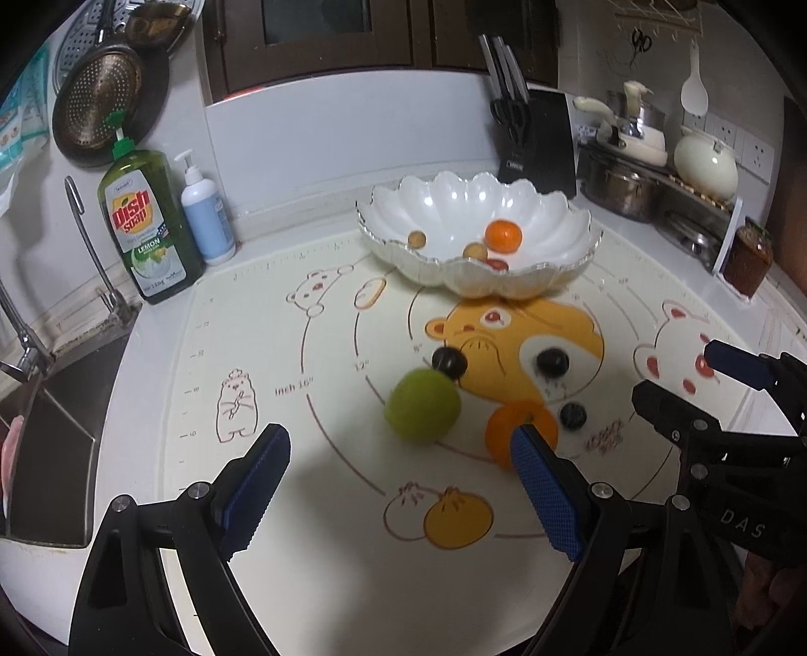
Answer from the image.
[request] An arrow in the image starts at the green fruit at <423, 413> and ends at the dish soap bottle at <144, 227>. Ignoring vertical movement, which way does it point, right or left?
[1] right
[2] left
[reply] 2
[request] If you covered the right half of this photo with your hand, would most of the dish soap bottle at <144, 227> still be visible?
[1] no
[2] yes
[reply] 2
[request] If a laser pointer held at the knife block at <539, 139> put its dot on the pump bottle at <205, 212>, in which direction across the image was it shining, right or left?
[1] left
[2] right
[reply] 1
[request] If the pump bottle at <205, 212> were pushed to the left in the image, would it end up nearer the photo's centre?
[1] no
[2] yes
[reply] 1
